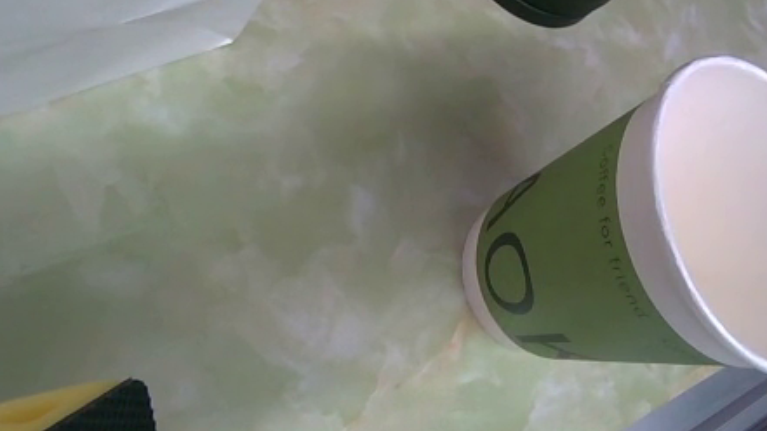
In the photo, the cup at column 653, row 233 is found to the right of the gripper.
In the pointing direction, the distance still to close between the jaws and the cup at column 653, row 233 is 6.4 centimeters.
